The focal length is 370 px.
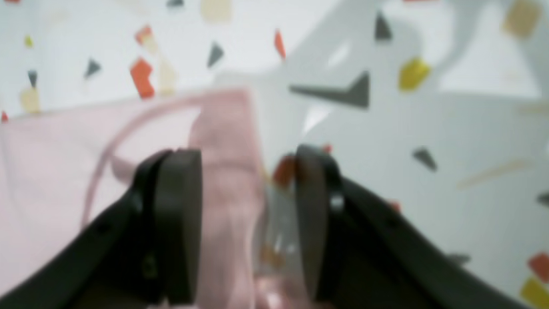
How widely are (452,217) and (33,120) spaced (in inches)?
5.26

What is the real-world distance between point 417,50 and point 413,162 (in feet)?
0.088

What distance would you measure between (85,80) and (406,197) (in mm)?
105

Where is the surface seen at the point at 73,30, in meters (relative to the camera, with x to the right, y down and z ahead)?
(-0.065, -0.040, 0.117)

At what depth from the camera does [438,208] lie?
0.308 ft

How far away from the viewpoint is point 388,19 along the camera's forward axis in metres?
0.092

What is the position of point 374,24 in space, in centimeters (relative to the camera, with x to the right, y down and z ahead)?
(2.4, -3.1, 9.3)

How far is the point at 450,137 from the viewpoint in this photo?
0.091m

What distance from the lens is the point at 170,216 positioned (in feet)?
0.260

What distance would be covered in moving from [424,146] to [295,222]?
0.040 m

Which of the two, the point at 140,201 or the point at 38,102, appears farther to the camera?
the point at 38,102

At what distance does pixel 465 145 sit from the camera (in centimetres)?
9.1

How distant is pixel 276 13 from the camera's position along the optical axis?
99 mm

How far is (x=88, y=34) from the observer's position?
0.115 metres

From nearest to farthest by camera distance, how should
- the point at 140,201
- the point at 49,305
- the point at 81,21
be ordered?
1. the point at 49,305
2. the point at 140,201
3. the point at 81,21

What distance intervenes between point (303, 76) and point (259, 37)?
0.052ft

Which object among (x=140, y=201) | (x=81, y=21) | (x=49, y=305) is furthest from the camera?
(x=81, y=21)

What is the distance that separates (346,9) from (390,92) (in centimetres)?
2.3

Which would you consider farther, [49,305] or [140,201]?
[140,201]

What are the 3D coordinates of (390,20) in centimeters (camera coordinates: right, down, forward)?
(2.7, -3.1, 9.1)

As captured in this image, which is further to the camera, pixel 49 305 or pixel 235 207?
pixel 235 207

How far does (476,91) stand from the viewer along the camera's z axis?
0.290 ft

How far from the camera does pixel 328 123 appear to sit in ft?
0.325
